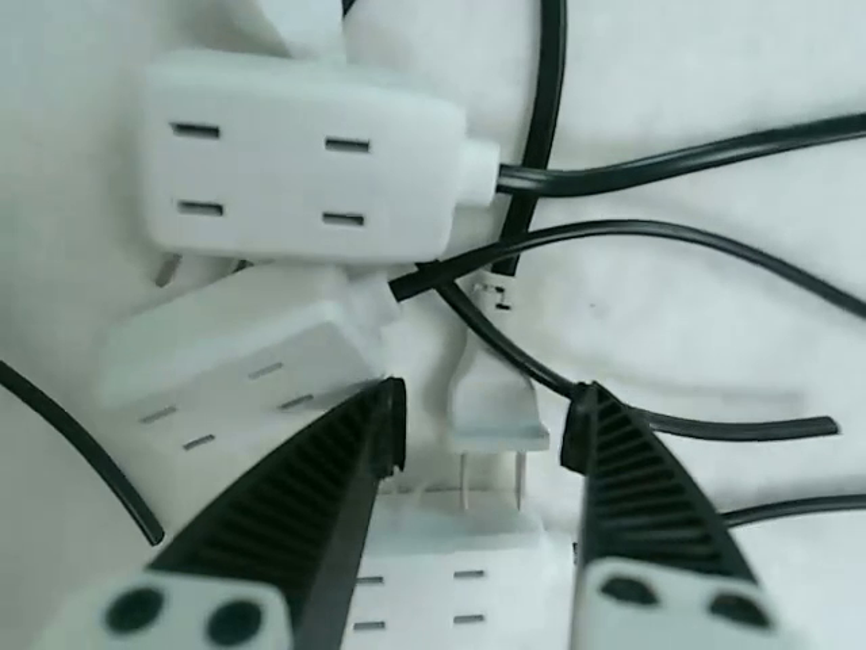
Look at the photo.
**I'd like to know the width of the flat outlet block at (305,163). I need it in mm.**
I'd say 30 mm.

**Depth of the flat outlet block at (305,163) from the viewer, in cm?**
9.4 cm from the camera.

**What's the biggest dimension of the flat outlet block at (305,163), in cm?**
About 5.6 cm, I think.

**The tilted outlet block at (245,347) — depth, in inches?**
It's roughly 4.2 in from the lens.

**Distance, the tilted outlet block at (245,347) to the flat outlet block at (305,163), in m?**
It comes to 0.034 m.

